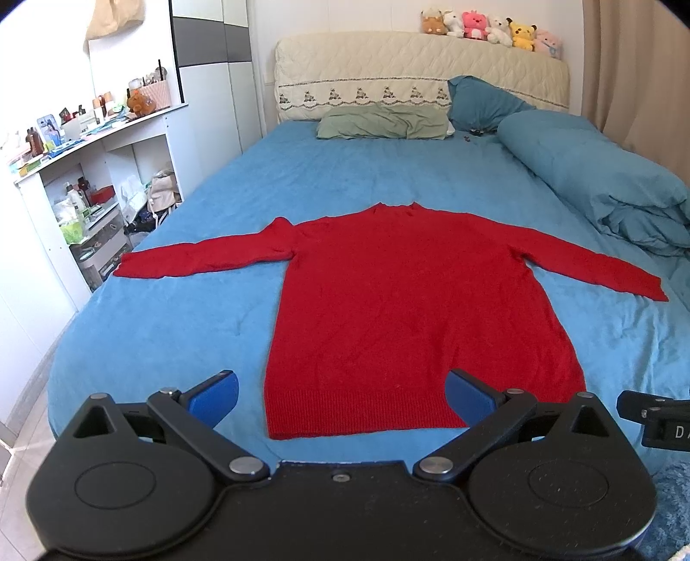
1. Say whether the rolled blue duvet near (604, 181) is located less than 100 centimeters from the camera that shot this.
yes
2. Tell me by how much the blue pillow near (479, 101) is farther from the camera than the blue bed sheet near (181, 327).
87.3 centimeters
3. In this picture, how far from the camera is the red long-sleeved sweater near (400, 302)?
47.1 centimeters
4. Measured from the camera, is the green pillow near (383, 123) farther than pixel (386, 548)?
yes
5. please estimate depth for pixel (498, 68)
130.3 centimeters
6. Is pixel (431, 361) more distant from the camera than 20 centimeters?
yes
7. Pick the farther one: pixel (425, 111) or pixel (557, 116).
pixel (425, 111)
8. Camera-to-pixel (339, 154) range?
111.4 centimeters
